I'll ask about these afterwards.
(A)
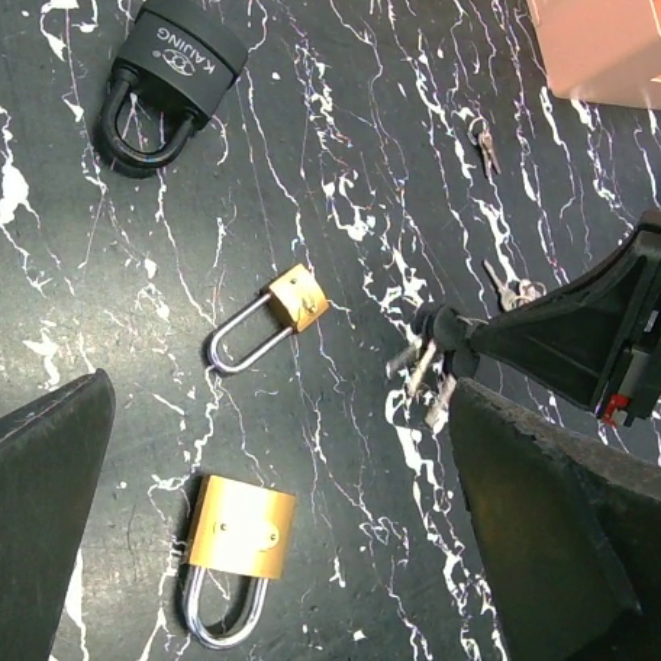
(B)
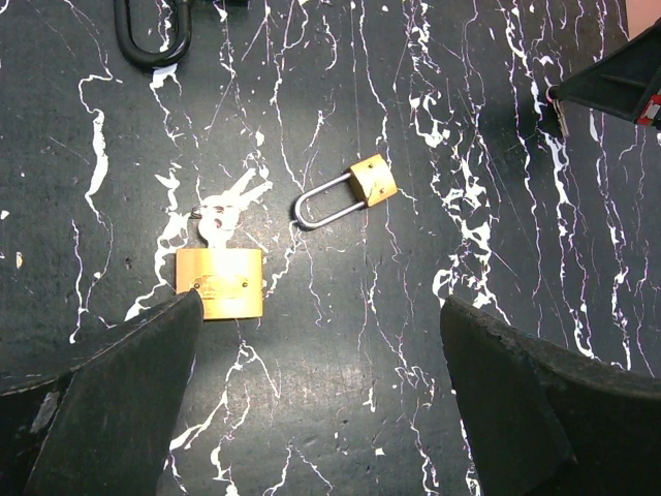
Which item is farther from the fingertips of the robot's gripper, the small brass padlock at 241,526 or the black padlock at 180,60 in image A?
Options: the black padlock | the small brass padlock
the black padlock

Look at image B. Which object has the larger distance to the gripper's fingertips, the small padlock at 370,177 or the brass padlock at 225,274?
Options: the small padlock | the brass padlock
the small padlock

